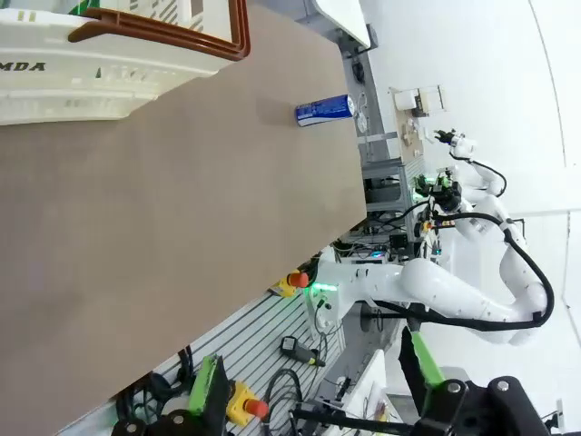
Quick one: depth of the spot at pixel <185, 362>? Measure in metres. Depth: 0.584 metres.
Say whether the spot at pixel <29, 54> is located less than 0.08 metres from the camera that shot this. no
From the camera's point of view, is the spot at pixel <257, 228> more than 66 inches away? no
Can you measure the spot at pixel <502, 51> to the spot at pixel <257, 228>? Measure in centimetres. My estimate is 394.9 centimetres.
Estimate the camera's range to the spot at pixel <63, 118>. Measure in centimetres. Estimated at 29.7 centimetres.
